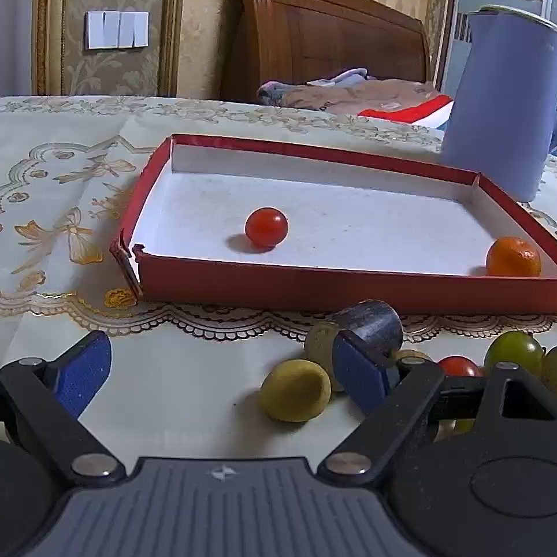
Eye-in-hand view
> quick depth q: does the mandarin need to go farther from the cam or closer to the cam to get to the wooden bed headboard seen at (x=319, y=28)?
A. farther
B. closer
A.
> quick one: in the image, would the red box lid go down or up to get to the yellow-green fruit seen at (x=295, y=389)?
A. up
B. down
B.
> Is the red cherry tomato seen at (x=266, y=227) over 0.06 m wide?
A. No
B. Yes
A.
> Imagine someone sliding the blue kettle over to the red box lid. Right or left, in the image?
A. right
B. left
B.
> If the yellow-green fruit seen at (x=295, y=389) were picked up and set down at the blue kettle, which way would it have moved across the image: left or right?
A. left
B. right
B.
